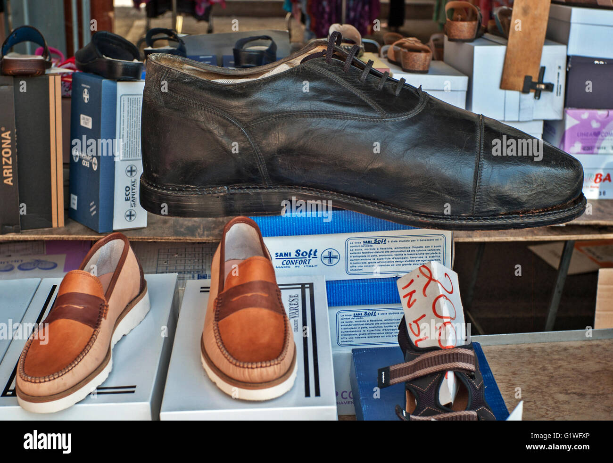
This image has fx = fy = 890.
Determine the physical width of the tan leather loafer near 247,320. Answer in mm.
92 mm
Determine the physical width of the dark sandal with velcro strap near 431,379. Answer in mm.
91 mm
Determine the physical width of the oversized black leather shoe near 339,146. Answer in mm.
180 mm
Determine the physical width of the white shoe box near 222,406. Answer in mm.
195 mm
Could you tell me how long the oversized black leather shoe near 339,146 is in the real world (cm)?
50.4 cm
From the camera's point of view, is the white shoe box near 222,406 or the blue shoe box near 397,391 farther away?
the blue shoe box
